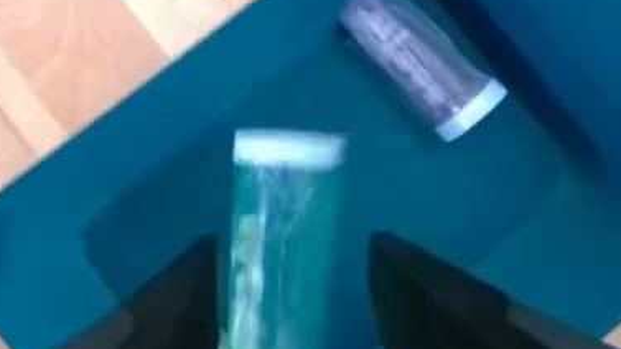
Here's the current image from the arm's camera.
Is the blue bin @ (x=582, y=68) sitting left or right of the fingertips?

right

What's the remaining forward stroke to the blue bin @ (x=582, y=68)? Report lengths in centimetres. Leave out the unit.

7.4

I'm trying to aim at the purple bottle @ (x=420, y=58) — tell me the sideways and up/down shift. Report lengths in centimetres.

5.0 right, 2.5 up

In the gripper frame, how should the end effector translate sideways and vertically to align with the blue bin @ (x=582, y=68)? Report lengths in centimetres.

9.6 right, 2.6 up

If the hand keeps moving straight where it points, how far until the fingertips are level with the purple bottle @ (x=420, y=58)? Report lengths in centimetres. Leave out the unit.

9.6

